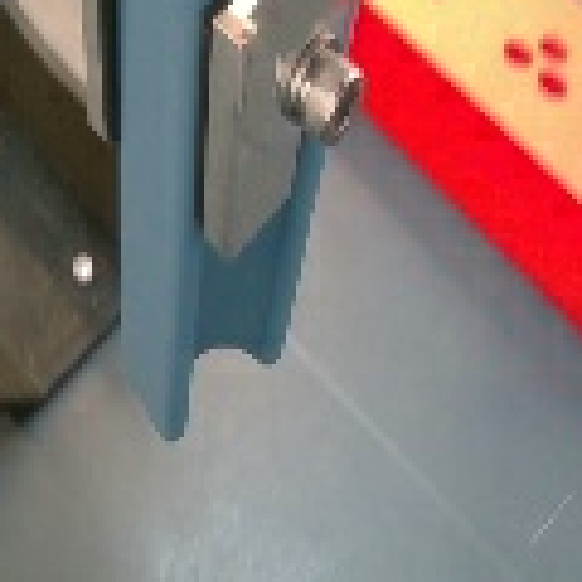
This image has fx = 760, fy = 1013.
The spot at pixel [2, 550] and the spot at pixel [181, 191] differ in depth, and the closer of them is the spot at pixel [181, 191].
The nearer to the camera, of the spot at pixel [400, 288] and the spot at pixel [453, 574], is the spot at pixel [453, 574].
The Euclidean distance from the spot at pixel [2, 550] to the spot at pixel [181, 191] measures 20 centimetres.
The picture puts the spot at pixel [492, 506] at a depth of 35 centimetres.
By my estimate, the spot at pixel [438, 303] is 39 centimetres from the camera.
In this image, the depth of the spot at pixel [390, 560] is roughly 33 centimetres.
